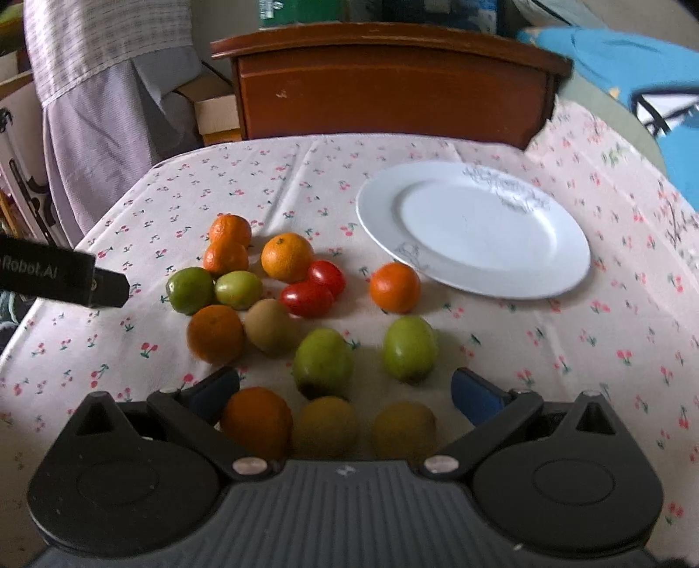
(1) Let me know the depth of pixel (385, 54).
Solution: 0.323m
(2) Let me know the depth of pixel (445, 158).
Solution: 0.357m
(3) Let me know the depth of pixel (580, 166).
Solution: 0.284m
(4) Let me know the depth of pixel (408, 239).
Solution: 0.226m
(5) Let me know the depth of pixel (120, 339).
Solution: 0.176m
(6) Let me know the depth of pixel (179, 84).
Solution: 0.481m
